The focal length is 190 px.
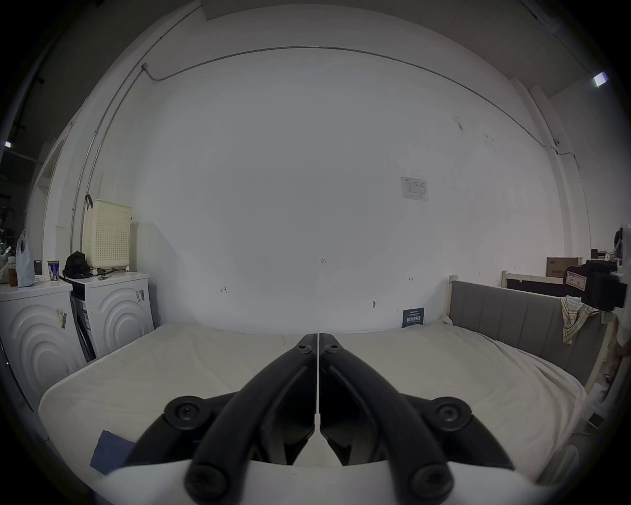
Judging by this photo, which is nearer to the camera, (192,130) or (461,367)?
(461,367)

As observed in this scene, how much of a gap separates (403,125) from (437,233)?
3.006ft

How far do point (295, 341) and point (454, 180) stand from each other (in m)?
1.680

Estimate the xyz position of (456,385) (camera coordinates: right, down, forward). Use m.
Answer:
(0.524, 0.493, 0.450)

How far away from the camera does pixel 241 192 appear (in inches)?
44.52

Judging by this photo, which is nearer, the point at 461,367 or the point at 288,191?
the point at 461,367

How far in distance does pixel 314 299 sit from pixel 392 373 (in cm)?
64.0

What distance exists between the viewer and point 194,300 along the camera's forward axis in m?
1.107

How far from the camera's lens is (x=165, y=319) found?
1092mm

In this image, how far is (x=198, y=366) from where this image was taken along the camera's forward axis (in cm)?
60.2

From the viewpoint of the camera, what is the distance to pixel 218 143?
1.122m

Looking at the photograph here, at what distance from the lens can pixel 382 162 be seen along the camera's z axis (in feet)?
3.846

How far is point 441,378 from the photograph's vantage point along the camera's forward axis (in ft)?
1.684

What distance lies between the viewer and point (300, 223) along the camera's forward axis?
1145mm

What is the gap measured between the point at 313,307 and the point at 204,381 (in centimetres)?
75.9

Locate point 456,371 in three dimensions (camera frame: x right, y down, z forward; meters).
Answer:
(0.585, 0.490, 0.529)

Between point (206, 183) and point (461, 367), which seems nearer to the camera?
point (461, 367)

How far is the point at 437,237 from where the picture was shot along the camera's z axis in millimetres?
1186

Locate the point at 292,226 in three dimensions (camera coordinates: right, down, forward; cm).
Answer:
(-14.1, -16.7, 114.3)

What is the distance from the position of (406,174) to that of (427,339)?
1106mm

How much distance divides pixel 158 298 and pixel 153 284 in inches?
4.47
